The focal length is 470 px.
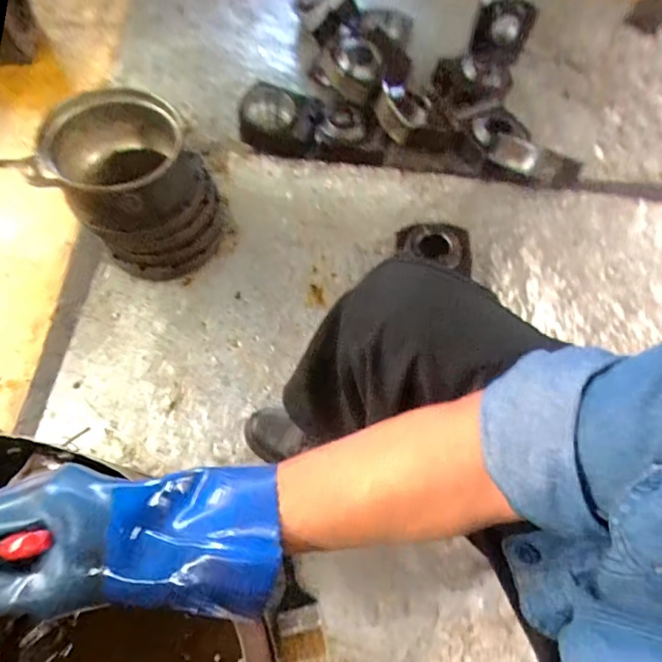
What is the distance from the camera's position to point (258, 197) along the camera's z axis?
1157mm

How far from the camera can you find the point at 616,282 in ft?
3.625

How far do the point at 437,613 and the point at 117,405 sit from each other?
67.5 cm

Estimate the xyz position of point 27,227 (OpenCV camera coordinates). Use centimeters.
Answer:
(-80.5, -27.4, 123.7)

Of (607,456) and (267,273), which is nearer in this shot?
(607,456)

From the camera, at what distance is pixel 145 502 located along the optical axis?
1.002ft

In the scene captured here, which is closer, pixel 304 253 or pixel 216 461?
pixel 216 461

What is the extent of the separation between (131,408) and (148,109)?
56.5 cm

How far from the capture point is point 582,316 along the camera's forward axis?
1056 mm

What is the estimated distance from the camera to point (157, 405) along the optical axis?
0.893 metres

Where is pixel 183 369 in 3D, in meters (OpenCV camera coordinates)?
(-0.295, 0.078, 0.933)

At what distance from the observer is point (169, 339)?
3.174 feet

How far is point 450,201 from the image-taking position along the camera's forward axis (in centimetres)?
120.2

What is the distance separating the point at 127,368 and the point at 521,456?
2.722 ft

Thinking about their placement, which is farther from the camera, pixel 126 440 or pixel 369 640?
pixel 126 440

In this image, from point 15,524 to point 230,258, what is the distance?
2.765ft

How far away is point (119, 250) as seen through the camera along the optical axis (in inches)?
38.58

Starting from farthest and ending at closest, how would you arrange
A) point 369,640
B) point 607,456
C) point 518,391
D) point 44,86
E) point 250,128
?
point 44,86
point 250,128
point 369,640
point 518,391
point 607,456

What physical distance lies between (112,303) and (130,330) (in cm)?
8.2

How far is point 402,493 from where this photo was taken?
0.305m

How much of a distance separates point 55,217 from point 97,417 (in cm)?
63.8

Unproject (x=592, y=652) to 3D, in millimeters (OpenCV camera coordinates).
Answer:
(133, 164, 237)

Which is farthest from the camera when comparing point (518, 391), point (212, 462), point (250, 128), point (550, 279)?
point (250, 128)
